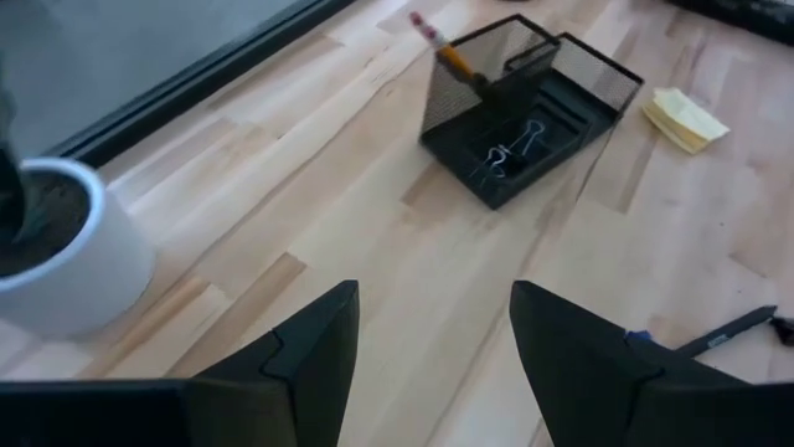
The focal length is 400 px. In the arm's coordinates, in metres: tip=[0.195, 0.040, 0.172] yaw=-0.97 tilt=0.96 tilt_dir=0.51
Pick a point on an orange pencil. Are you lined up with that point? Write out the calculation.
Orange pencil: pixel (446, 51)
Going straight down, the gripper lands at: (381, 416)
Error right in the picture ≈ 0.034 m
Error up in the picture ≈ 0.246 m
Picture right, in the arm's axes = (cos(yaw), sin(yaw)) = (cos(-0.97), sin(-0.97)) = (0.565, -0.825)
Picture up, in the arm's axes = (-sin(yaw), cos(yaw)) = (0.825, 0.565)
Move = error right × picture right + error up × picture up = 0.034 × (0.565, -0.825) + 0.246 × (0.825, 0.565) = (0.222, 0.111) m
Goal = tip + move = (0.195, 0.040) + (0.222, 0.111) = (0.417, 0.151) m
Distance to move = √(0.222² + 0.111²) = 0.248 m
Lined up (within 0.02 m)? 0.248 ≥ 0.02, so no
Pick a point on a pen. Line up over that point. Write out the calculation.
Pen: pixel (726, 332)
Going straight down, the gripper lands at: (381, 416)
Error right in the picture ≈ 0.255 m
Error up in the picture ≈ 0.059 m
Picture right, in the arm's axes = (cos(yaw), sin(yaw)) = (cos(-0.97), sin(-0.97)) = (0.565, -0.825)
Picture up, in the arm's axes = (-sin(yaw), cos(yaw)) = (0.825, 0.565)
Move = error right × picture right + error up × picture up = 0.255 × (0.565, -0.825) + 0.059 × (0.825, 0.565) = (0.193, -0.177) m
Goal = tip + move = (0.195, 0.040) + (0.193, -0.177) = (0.388, -0.137) m
Distance to move = √(0.193² + (-0.177)²) = 0.262 m
Lined up already (within 0.02 m)? 0.262 ≥ 0.02, so no
